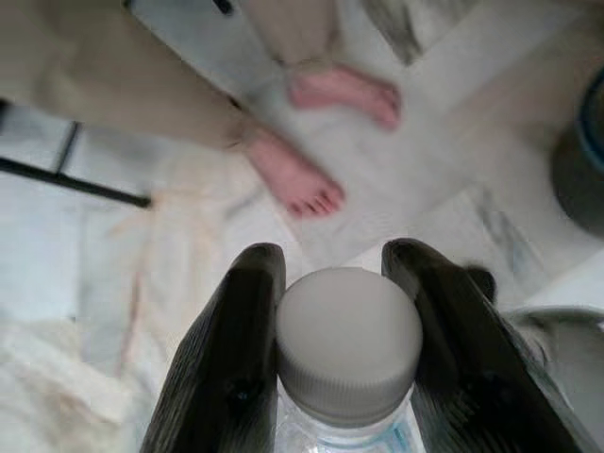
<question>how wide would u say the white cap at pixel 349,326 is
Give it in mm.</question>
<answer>26 mm</answer>
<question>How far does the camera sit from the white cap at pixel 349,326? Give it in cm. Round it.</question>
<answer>7 cm</answer>
